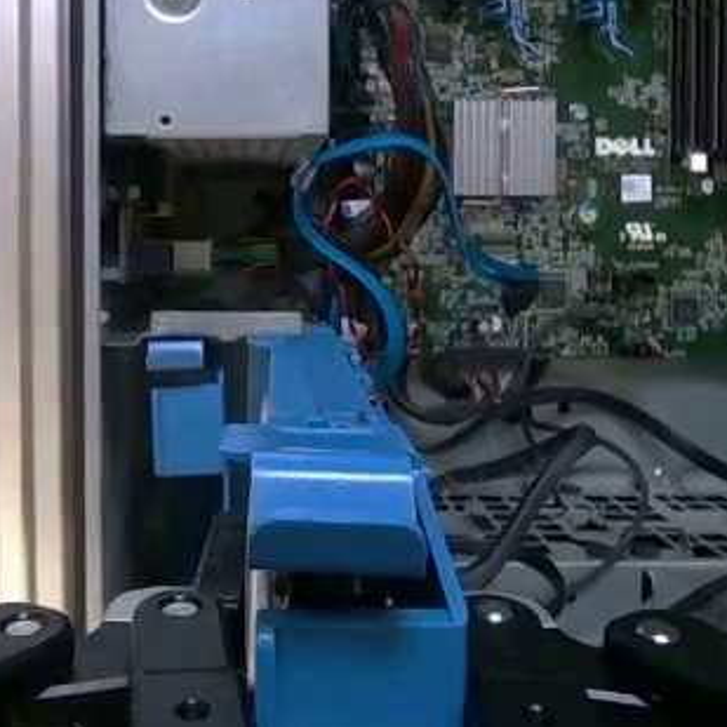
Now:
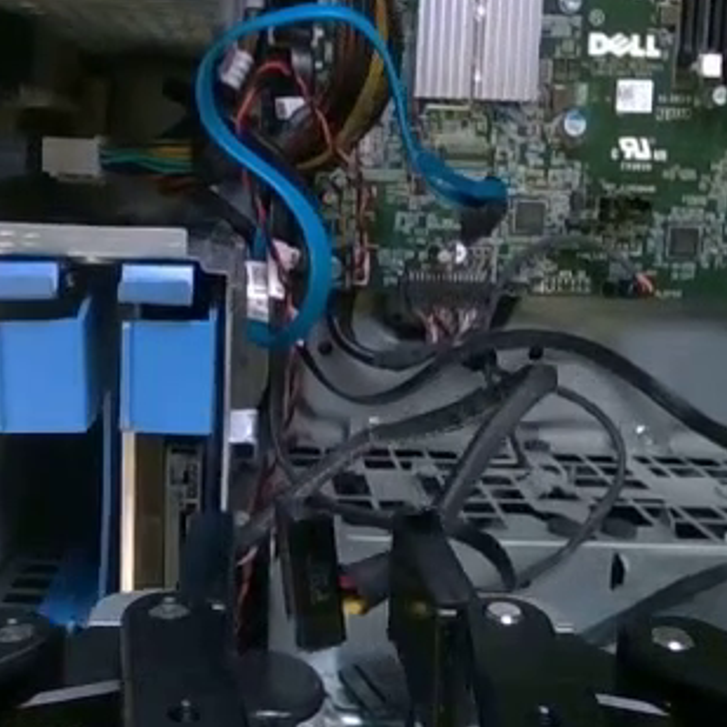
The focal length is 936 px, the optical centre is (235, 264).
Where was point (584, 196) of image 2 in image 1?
[598, 273]
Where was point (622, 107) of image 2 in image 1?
[626, 197]
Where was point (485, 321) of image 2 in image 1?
[520, 381]
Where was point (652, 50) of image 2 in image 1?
[649, 150]
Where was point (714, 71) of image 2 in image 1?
[701, 167]
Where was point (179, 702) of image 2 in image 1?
on the gripper
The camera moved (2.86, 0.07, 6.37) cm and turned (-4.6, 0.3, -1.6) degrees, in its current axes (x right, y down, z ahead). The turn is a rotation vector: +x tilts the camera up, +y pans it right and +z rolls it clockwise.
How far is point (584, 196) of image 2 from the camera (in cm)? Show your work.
Same point in image 1: (598, 273)
Lens distortion: small
Corrected for the turn = (598, 273) rotated by (4.6, -0.3, 1.6) degrees = (594, 208)
Shift in y = 208 − 196 = 12 px
Pixels from centre = 208 − 264 = -56 px
Depth = (focal length × move down − pixels from centre × move ahead) / shift = (936 × 0.07 − (-56) × 6.37) / 12 = (65.52 − (-356.72)) / 12 = 422.24 / 12 = 35.2 cm
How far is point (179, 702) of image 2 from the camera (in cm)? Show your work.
Same point in image 1: it moves with the camera, so can't triangulate
Estimated depth ≈ 9.1 cm
